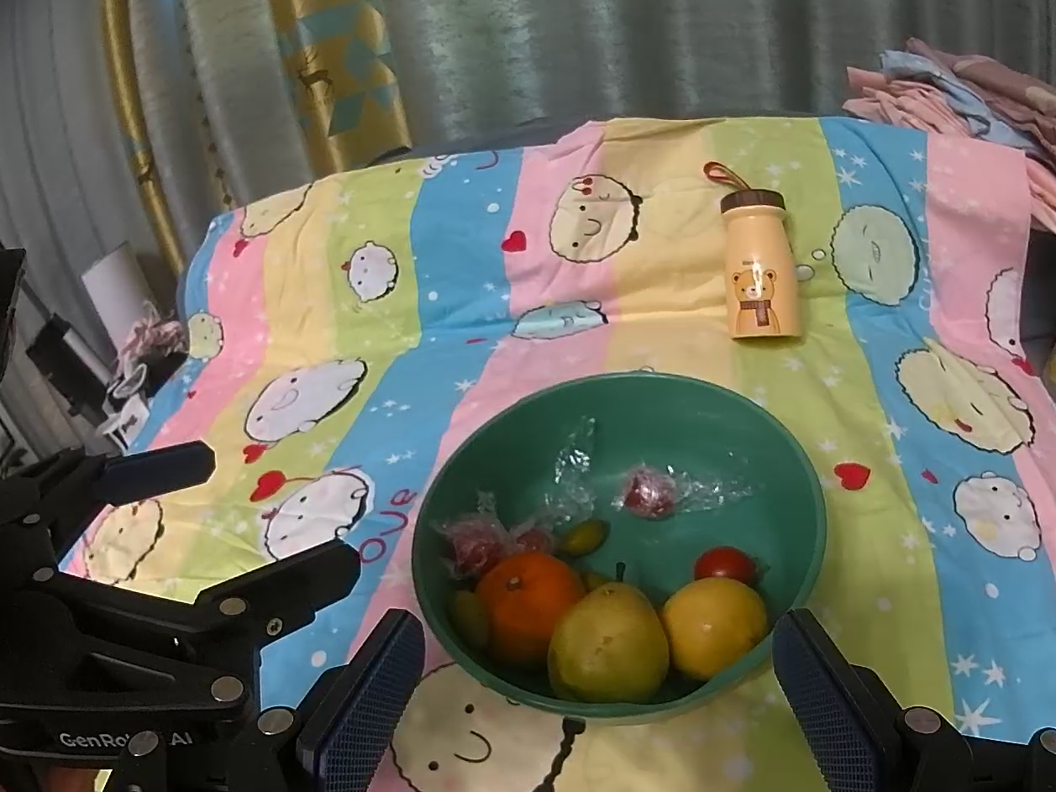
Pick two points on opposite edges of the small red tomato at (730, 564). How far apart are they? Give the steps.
Actual size: about 3.4 cm
Opposite edges: (696, 560), (757, 568)
Size in the image = sqrt((757 - 696)^2 + (568 - 560)^2) = 62 px
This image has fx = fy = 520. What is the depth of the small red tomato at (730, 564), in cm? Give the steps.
Distance = focal length * actual size / size in the image = 520 * 3.4 / 62 = 28.5 cm
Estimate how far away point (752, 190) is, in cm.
40.2
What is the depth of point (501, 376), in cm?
47.4
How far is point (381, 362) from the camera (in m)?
0.544
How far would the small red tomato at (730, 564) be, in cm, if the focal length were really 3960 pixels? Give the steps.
Distance = focal length * actual size / size in the image = 3960 * 3.4 / 62 = 217.2 cm
